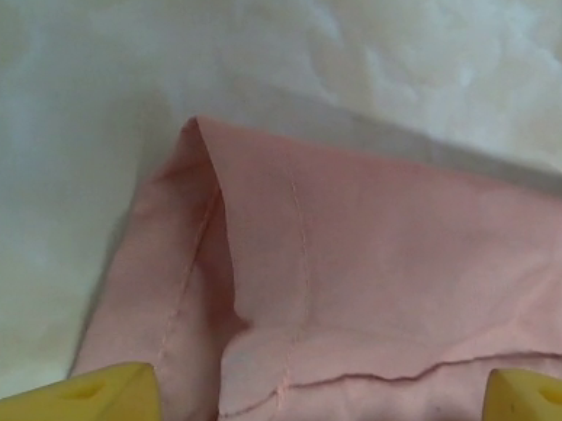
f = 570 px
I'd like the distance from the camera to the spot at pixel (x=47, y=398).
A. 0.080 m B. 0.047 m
A
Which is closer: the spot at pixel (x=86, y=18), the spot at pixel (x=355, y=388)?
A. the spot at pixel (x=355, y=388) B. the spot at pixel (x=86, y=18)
B
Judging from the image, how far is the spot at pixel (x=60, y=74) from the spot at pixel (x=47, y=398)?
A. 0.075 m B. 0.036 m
A
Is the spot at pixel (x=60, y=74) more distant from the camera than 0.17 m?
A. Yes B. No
B
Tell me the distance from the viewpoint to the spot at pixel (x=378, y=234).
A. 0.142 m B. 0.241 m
A
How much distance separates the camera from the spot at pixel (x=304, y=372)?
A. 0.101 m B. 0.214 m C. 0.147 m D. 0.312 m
C
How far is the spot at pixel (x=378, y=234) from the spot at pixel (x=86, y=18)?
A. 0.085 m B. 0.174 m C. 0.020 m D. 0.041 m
A
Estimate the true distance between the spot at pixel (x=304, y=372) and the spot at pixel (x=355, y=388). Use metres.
0.022 m
